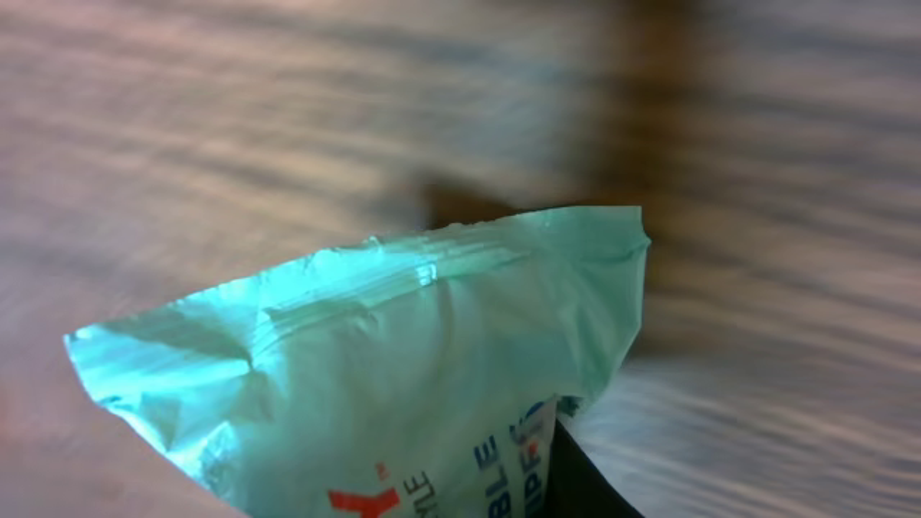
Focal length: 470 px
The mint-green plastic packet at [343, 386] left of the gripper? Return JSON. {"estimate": true}
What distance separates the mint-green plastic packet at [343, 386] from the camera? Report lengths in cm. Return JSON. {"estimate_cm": 5.6}
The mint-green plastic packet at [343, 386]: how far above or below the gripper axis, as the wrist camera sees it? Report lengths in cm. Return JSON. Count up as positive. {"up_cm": 3.4}
